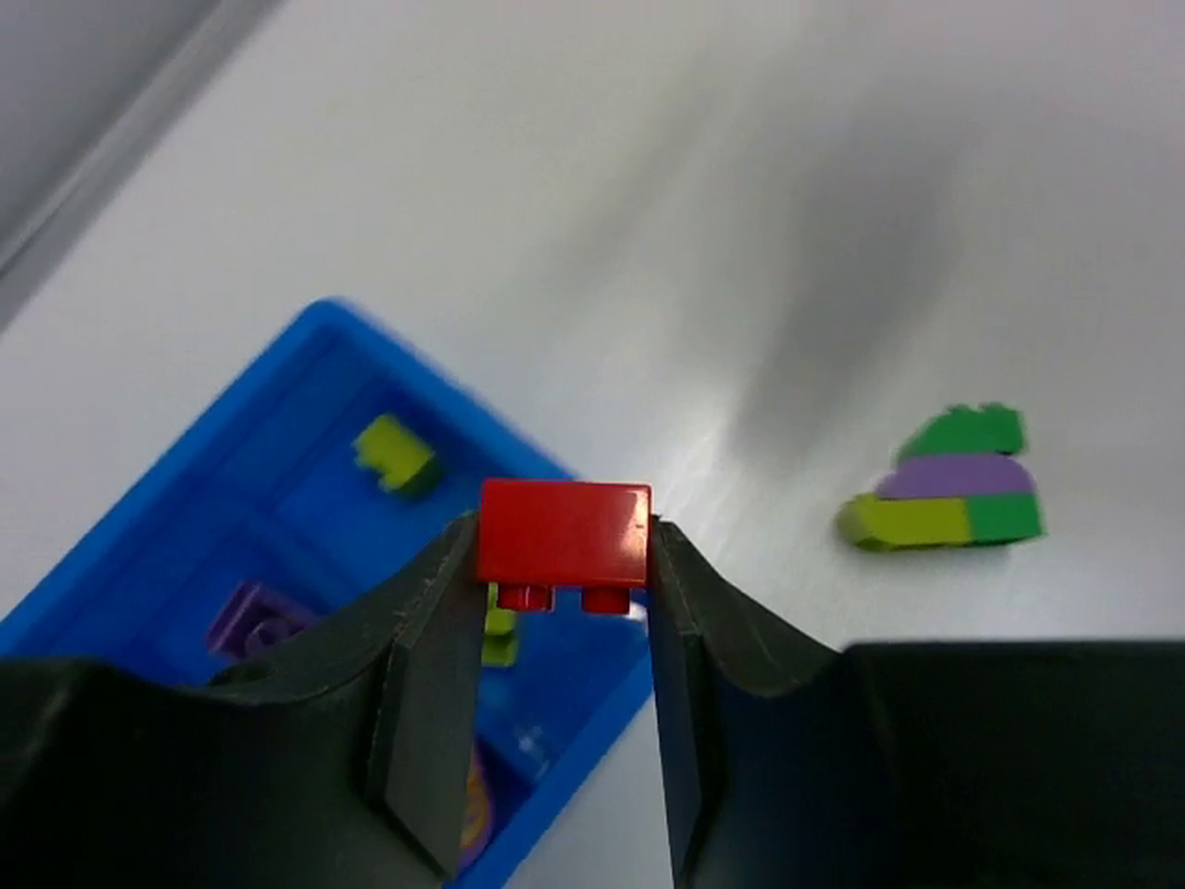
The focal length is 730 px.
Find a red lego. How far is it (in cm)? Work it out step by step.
Pixel: (565, 534)
Opposite edges: (562, 587), (566, 482)
Span in pixels = sqrt((566 - 562)^2 + (587 - 482)^2) = 105 px
Physical span: about 1.9 cm
Distance from the camera = focal length * physical span / span in pixels = 730 * 1.9 / 105 = 13.2 cm
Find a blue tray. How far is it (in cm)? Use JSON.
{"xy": [176, 528], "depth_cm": 29.5}
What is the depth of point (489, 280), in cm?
38.3
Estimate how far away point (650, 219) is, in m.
0.388
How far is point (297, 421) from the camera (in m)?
0.318
